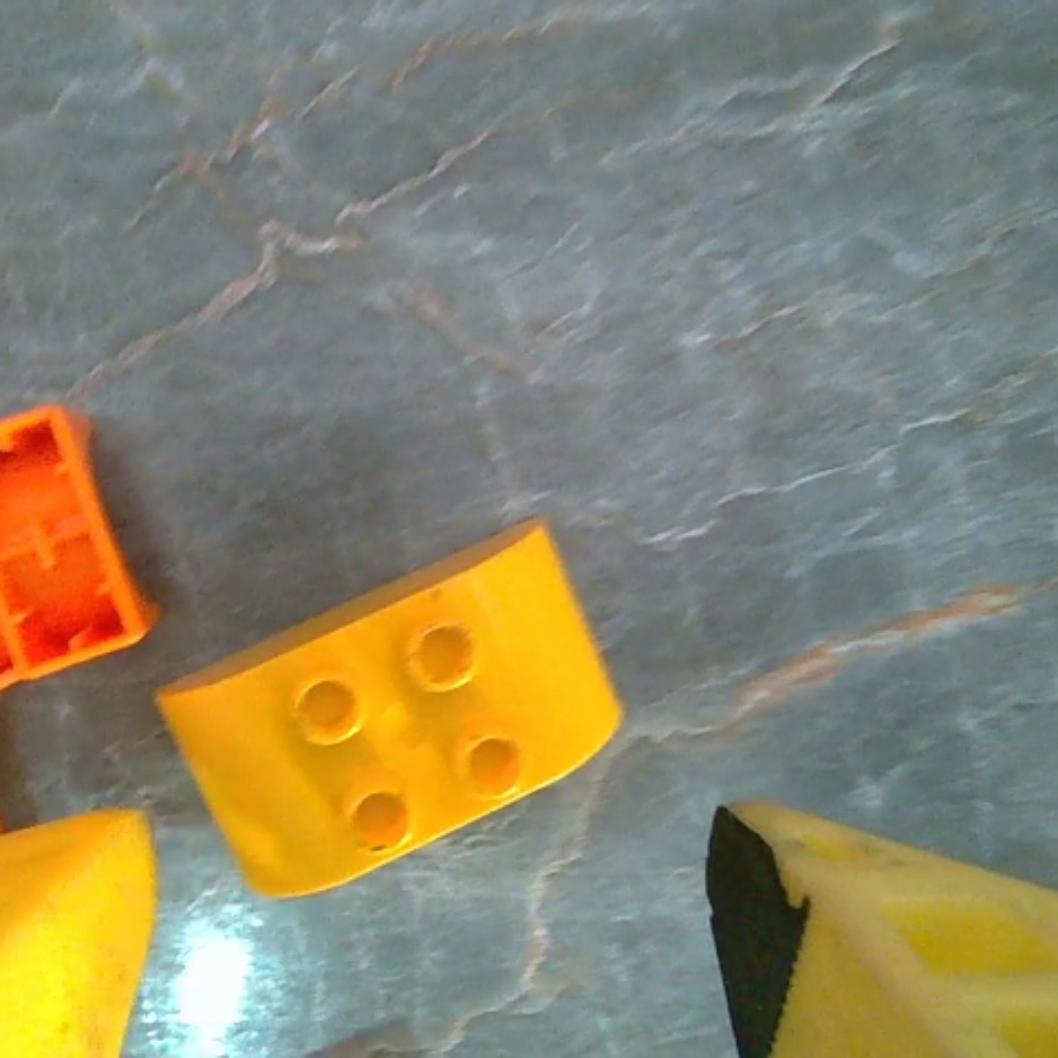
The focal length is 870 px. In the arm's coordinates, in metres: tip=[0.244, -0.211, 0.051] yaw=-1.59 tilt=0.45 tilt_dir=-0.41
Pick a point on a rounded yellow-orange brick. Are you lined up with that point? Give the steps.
Rounded yellow-orange brick: pixel (393, 739)
Going straight down, the gripper lands at: (394, 795)
Offset right in the picture ≈ 0.000 m
Offset up in the picture ≈ 0.007 m
Picture right, in the arm's axes = (cos(yaw), sin(yaw)) = (cos(-1.59), sin(-1.59)) = (-0.019, -1.000)
Picture up, in the arm's axes = (-sin(yaw), cos(yaw)) = (1.000, -0.019)
Move = offset right × picture right + offset up × picture up = 0.000 × (-0.019, -1.000) + 0.007 × (1.000, -0.019) = (0.007, 0.000) m
New position = tip + move = (0.244, -0.211) + (0.007, 0.000) = (0.251, -0.211) m
Distance to move = √(0.007² + 0.000²) = 0.007 m
Lined up (within 0.02 m)? 0.007 < 0.02, so yes
